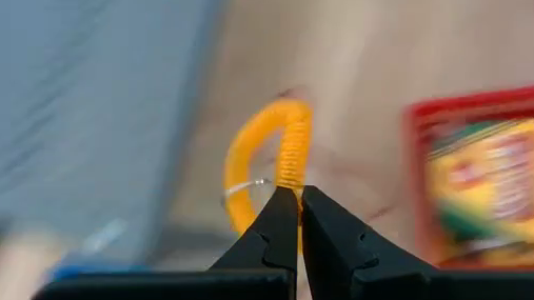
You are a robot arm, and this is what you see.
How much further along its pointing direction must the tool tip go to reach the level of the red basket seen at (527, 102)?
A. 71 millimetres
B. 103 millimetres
B.
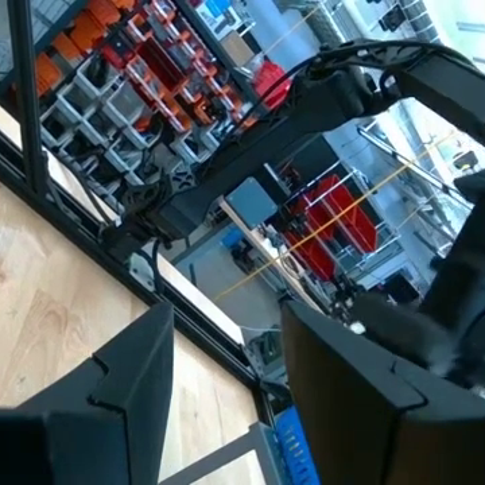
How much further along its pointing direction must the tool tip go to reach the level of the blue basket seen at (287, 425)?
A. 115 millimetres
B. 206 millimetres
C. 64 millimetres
B.
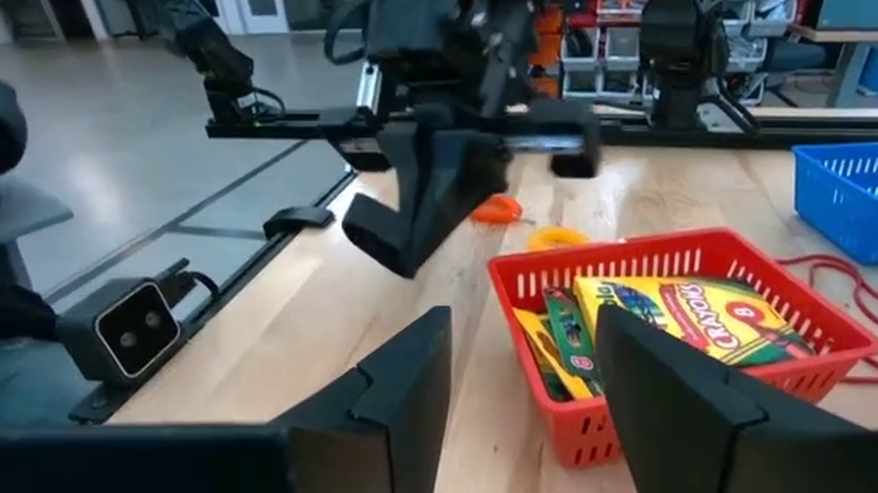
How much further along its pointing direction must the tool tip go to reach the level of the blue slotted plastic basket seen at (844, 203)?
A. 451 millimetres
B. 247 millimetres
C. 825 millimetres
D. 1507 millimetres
B.
